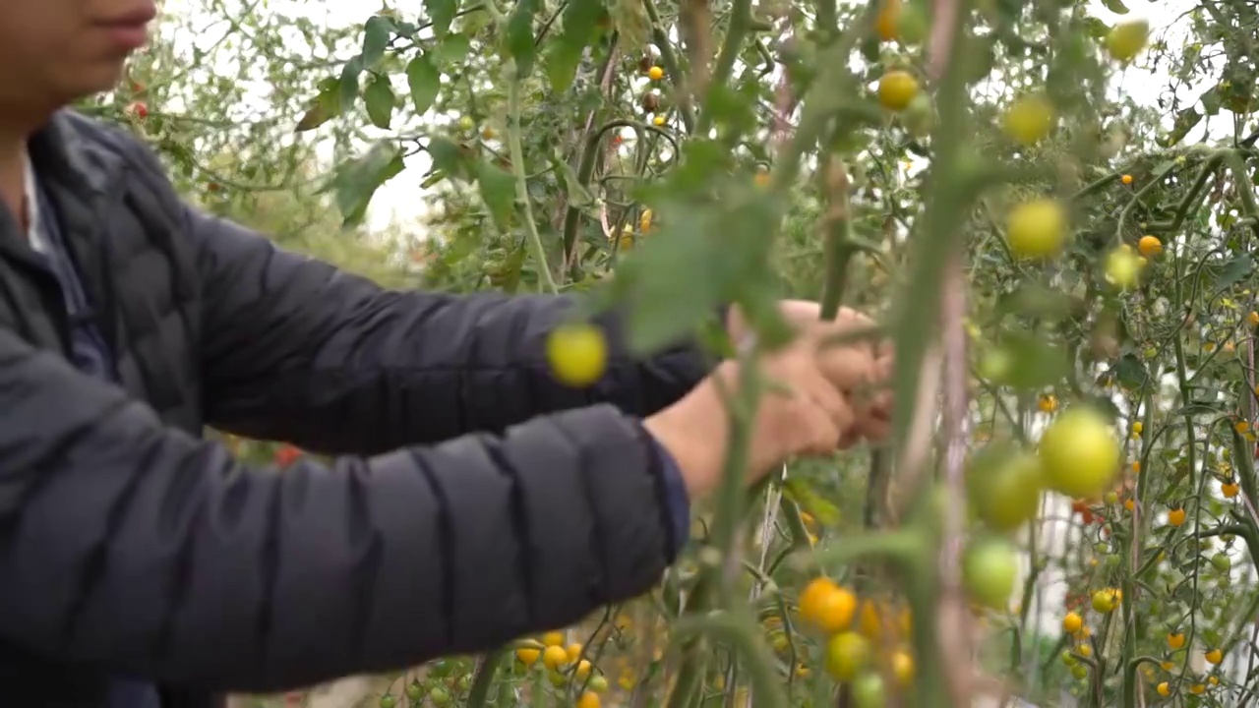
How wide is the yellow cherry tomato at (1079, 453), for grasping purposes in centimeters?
Around 2.6 cm.
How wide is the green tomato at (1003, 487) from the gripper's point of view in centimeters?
Around 3.0 cm.
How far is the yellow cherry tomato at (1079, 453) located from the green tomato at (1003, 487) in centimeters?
Around 2.9 cm.
